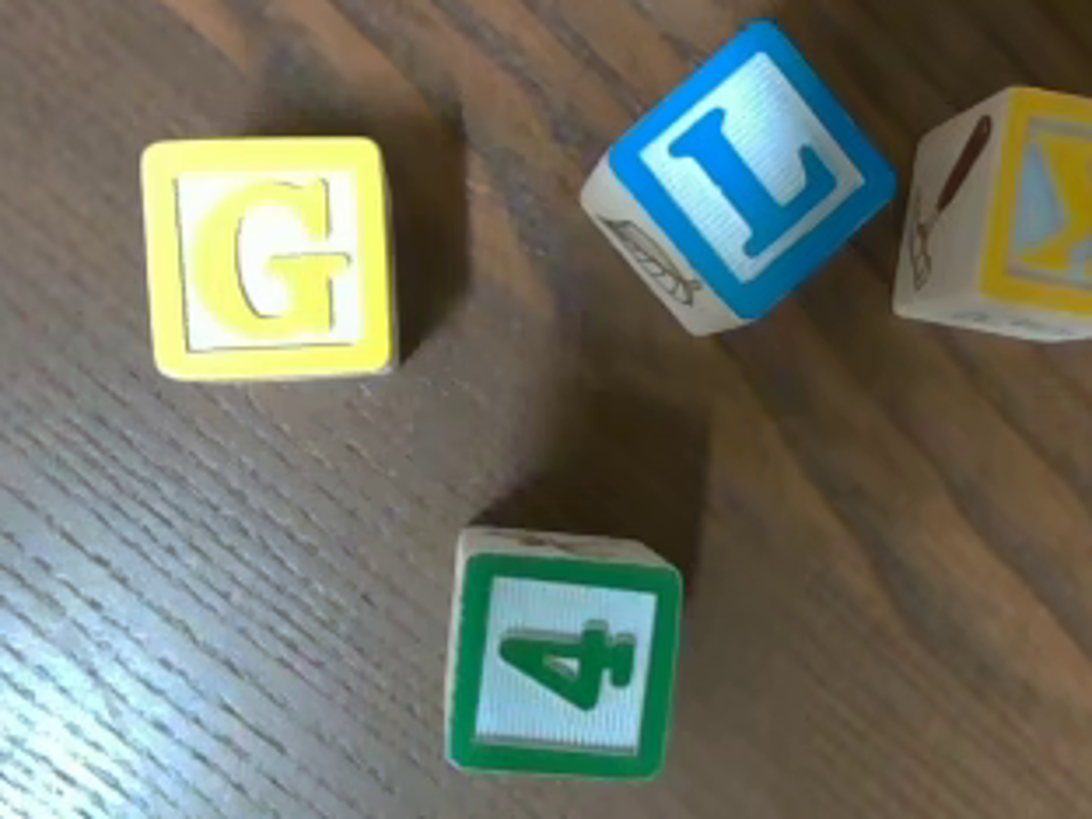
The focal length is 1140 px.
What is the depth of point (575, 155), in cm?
17.8
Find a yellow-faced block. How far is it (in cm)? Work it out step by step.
Pixel: (267, 208)
Endpoints: (148, 263), (390, 253)
Apparent size = √((390 - 148)² + (263 - 253)²) = 242 px
Actual size ≈ 3.0 cm
Distance = focal length · actual size / apparent size = 1140 · 3.0 / 242 = 14.1 cm
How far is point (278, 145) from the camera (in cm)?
14.4
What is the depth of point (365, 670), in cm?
18.1
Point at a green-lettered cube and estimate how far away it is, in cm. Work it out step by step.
Pixel: (568, 600)
Endpoints: (449, 647), (673, 662)
Apparent size = √((673 - 449)² + (662 - 647)²) = 225 px
Actual size ≈ 3.0 cm
Distance = focal length · actual size / apparent size = 1140 · 3.0 / 225 = 15.2 cm
